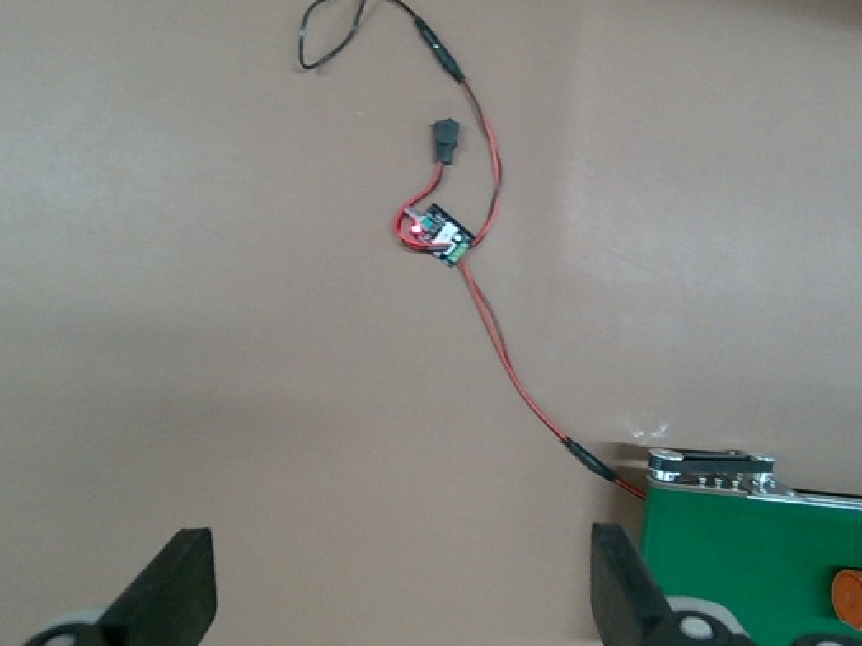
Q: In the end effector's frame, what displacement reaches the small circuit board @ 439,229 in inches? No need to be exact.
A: Right: 0 in; up: 3 in; forward: 16 in
